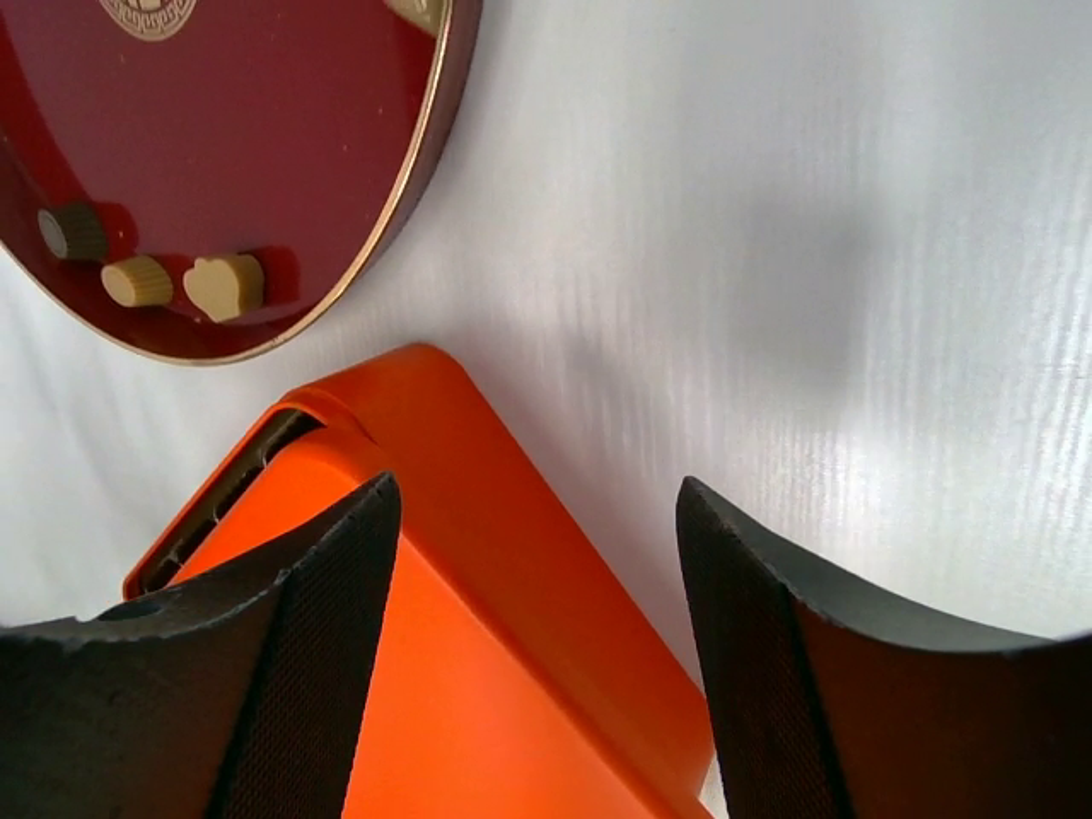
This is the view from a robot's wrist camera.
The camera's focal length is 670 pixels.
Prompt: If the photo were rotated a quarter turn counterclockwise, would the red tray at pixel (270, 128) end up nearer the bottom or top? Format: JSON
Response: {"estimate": "bottom"}

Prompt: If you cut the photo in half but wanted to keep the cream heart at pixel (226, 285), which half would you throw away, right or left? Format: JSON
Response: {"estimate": "right"}

